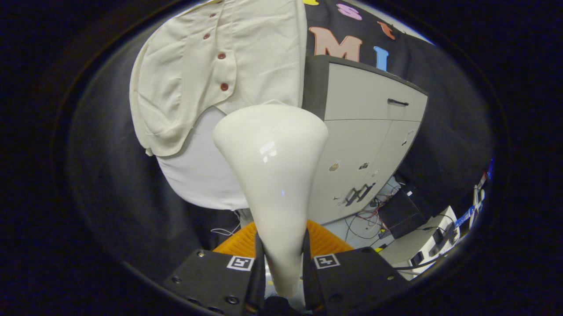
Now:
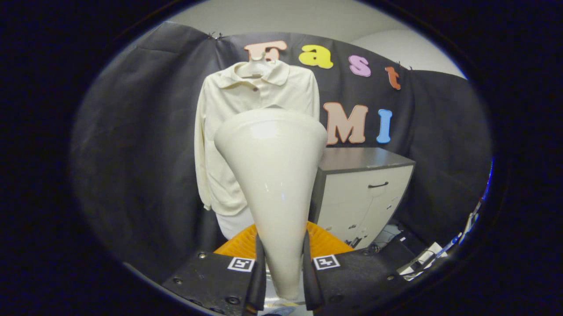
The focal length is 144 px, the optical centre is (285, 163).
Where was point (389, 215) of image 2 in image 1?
[402, 156]
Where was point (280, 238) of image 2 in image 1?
moved
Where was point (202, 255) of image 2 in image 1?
on the gripper
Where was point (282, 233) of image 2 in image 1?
moved
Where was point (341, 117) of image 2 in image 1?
[331, 41]
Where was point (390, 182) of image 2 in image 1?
[409, 105]
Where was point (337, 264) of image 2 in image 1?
on the gripper
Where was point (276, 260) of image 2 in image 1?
moved
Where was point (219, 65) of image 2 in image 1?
out of view
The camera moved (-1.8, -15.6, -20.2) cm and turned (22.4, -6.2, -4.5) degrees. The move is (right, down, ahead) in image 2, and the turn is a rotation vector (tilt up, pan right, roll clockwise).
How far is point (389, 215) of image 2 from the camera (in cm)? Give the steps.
In image 1: (402, 156)
Lens distortion: too large to triangulate
Depth by eye ≈ 61.0 cm
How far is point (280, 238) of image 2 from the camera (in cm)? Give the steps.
In image 1: it moved, so can't triangulate
Depth by eye ≈ 9.9 cm
